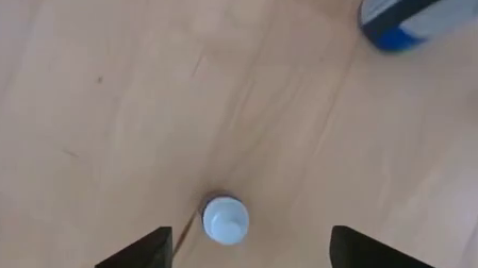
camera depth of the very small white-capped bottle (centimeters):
13.0
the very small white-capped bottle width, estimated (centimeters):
1.8
